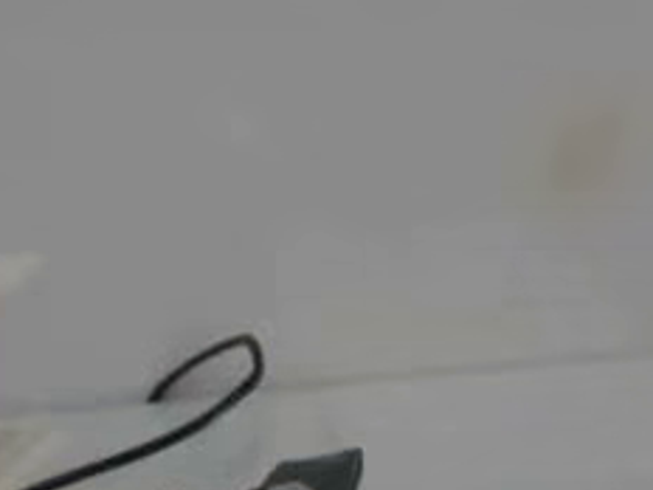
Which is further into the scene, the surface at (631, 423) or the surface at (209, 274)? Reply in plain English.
The surface at (209, 274) is further away.
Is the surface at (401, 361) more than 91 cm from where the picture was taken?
no
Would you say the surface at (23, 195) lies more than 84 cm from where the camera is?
no
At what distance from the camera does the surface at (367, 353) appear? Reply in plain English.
That's 64.1 cm.
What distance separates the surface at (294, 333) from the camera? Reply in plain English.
64.9 cm from the camera.
